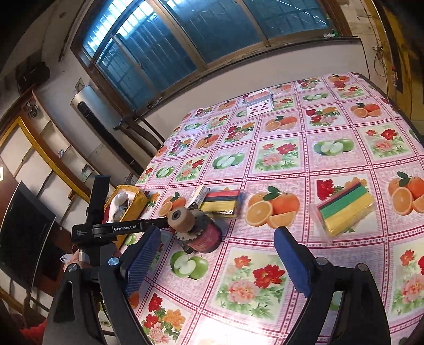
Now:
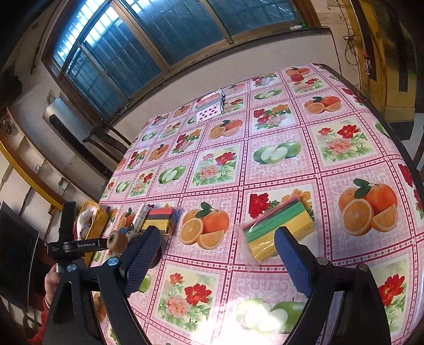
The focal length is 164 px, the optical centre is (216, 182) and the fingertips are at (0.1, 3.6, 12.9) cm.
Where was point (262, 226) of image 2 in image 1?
[331, 206]
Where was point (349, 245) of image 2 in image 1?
[398, 223]
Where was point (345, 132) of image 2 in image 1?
[387, 134]
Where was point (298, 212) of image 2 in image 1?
[361, 194]
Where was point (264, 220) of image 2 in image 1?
[333, 202]
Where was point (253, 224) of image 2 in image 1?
[323, 205]
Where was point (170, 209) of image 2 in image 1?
[235, 191]
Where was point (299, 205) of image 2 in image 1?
[362, 188]
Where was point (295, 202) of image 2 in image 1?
[357, 187]
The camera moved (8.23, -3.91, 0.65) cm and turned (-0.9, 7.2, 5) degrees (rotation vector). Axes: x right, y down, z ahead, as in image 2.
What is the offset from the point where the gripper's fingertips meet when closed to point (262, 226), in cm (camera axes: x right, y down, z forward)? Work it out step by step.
Same point in image 1: (331, 206)
Lens distortion: too large to triangulate
Estimated depth ≈ 18.8 cm
Right of the camera ≈ 5.6 cm
Down from the camera ≈ 5.3 cm
Offset = (right, down, depth) - fingertips = (5.6, 5.3, 18.8) - (0.1, 3.6, 12.9) = (5.5, 1.7, 5.9) cm
Would closing now pinch that exact spot? no
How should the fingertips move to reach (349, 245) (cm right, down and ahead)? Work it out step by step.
Same point in image 1: (398, 223)
Lens distortion: too large to triangulate
Estimated depth ≈ 12.6 cm
Right of the camera ≈ 14.8 cm
Down from the camera ≈ 7.0 cm
Offset = (right, down, depth) - fingertips = (14.8, 7.0, 12.6) - (0.1, 3.6, 12.9) = (14.7, 3.4, -0.3) cm
Would closing now pinch that exact spot? no
